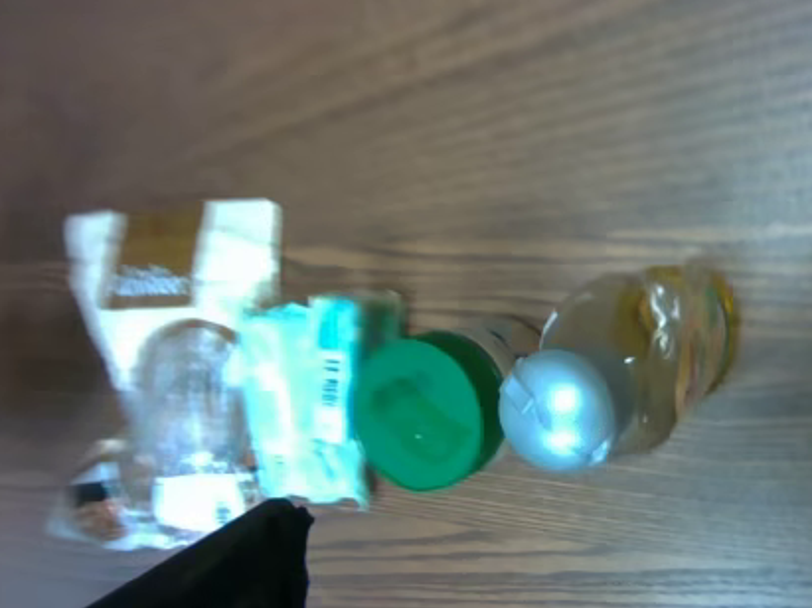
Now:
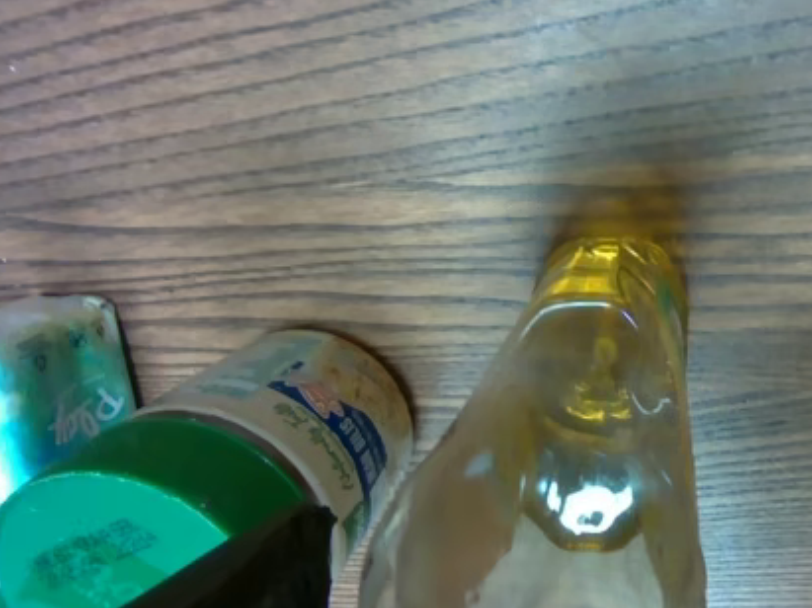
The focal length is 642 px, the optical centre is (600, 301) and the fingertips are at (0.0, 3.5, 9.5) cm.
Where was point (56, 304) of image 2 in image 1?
[377, 292]
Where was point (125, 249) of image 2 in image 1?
[417, 266]
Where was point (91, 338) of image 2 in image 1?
[392, 312]
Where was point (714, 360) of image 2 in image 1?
[755, 357]
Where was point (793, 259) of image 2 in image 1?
[808, 293]
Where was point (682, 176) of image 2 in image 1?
[738, 236]
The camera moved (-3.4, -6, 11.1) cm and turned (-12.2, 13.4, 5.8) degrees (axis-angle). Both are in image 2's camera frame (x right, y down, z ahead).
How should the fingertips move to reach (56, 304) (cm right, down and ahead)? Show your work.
Match in image 1: (377, 292)
Lens distortion: small
Corrected for the turn = (377, 292) rotated by (12.2, -13.4, -5.8) degrees = (174, 177)
Shift in y = 177 - 304 = -127 px
Pixels from centre = 177 - 301 = -124 px
Depth = (focal length * move down - pixels from centre * move ahead) / shift = (642 * (-6) - (-124) * 11.1) / (-127) = (-3852 - (-1376.4)) / (-127) = -2475.6 / (-127) = 19.5 cm
Right of the camera ~ -16.8 cm
Down from the camera ~ 0.1 cm
From the fingertips = (right, down, depth) - fingertips = (-16.8, 0.1, 19.5) - (0.0, 3.5, 9.5) = (-16.8, -3.4, 10.0) cm
Between the fingers? no
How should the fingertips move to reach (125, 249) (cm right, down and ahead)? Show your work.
Match in image 1: (417, 266)
Lens distortion: small
Corrected for the turn = (417, 266) rotated by (12.2, -13.4, -5.8) degrees = (219, 143)
Shift in y = 143 - 249 = -106 px
Pixels from centre = 143 - 301 = -158 px
Depth = (focal length * move down - pixels from centre * move ahead) / shift = (642 * (-6) - (-158) * 11.1) / (-106) = (-3852 - (-1753.8)) / (-106) = -2098.2 / (-106) = 19.8 cm
Right of the camera ~ -14.8 cm
Down from the camera ~ -1.6 cm
From the fingertips = (right, down, depth) - fingertips = (-14.8, -1.6, 19.8) - (0.0, 3.5, 9.5) = (-14.8, -5.1, 10.3) cm
Between the fingers? no
